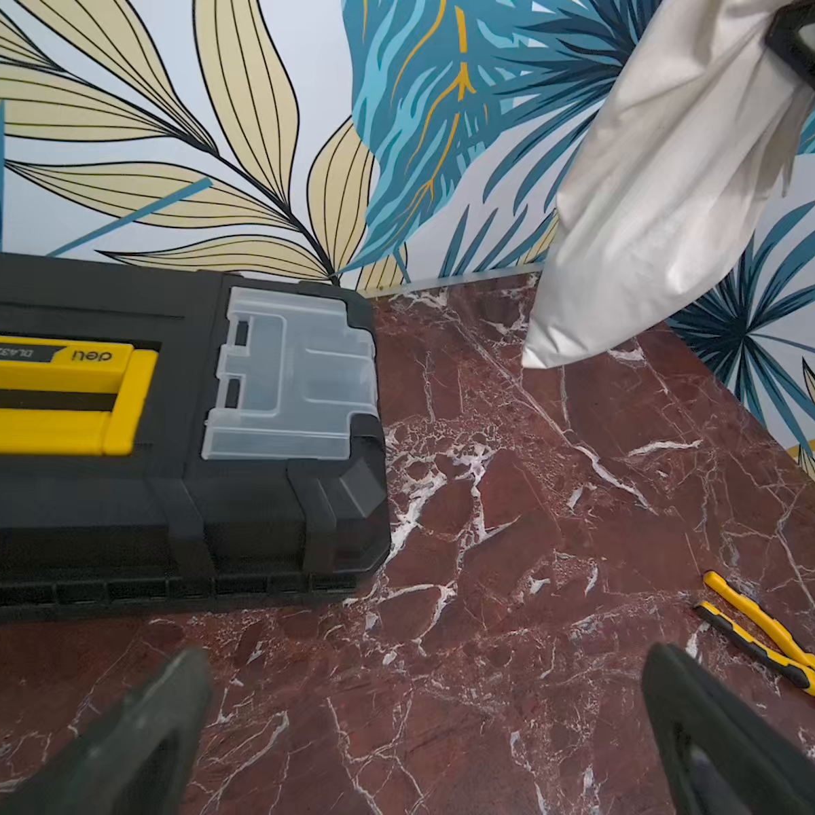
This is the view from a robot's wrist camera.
Q: Along the approach vector, what's the offset from the TCP to the toolbox at pixel (60, 437) in millimetres? Tell me briefly.
A: About 143 millimetres.
Q: Sideways, where's the toolbox at pixel (60, 437) compared to the fingertips in millimetres? Tell me briefly.
A: About 189 millimetres left, I think.
